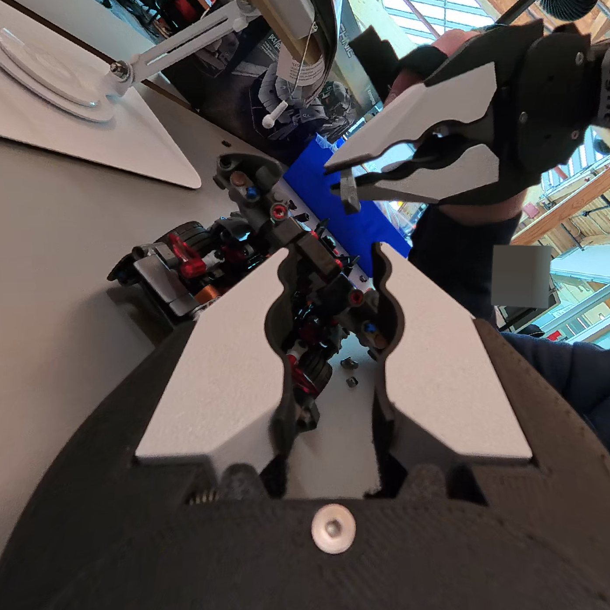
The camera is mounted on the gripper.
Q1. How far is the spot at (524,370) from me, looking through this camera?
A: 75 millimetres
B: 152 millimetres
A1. A

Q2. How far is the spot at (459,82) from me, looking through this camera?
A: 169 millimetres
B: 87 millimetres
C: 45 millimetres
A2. A

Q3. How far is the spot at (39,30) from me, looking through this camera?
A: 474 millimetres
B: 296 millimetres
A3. B

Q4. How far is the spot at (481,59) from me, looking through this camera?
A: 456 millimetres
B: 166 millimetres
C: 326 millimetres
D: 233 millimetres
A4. B

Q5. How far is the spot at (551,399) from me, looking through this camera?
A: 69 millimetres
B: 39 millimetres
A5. A

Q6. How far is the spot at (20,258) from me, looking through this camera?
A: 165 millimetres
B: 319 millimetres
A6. A

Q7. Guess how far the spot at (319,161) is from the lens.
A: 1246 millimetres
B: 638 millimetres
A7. B

